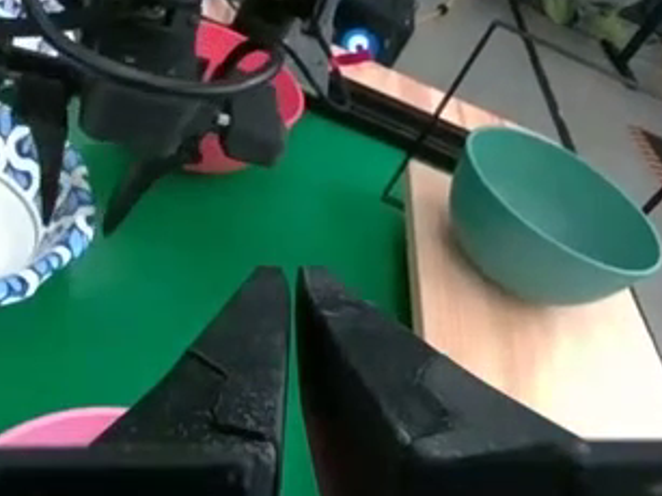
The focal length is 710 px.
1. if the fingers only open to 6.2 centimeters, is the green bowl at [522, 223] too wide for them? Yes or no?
yes
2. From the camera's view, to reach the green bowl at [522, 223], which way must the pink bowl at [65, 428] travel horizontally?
right
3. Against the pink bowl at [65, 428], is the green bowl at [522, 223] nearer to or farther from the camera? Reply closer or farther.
farther
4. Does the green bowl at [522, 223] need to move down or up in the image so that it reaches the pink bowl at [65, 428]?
down
